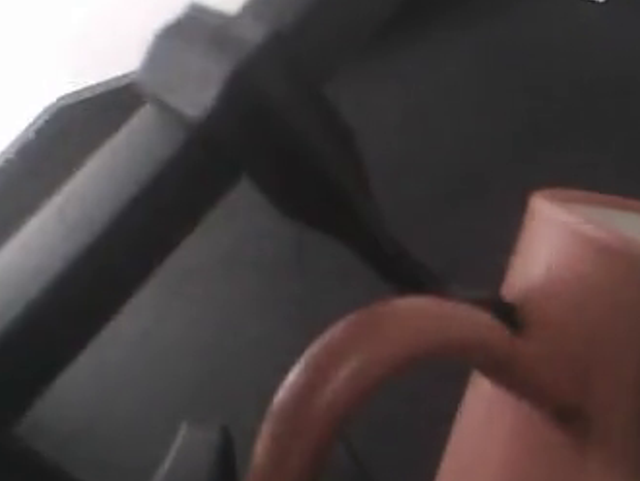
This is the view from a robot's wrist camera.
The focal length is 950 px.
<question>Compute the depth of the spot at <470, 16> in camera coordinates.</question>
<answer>13 in.</answer>
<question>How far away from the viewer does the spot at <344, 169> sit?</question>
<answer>5 in.</answer>
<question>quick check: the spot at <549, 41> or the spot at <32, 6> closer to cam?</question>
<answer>The spot at <549, 41>.</answer>
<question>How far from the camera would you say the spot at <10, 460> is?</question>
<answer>4 in.</answer>
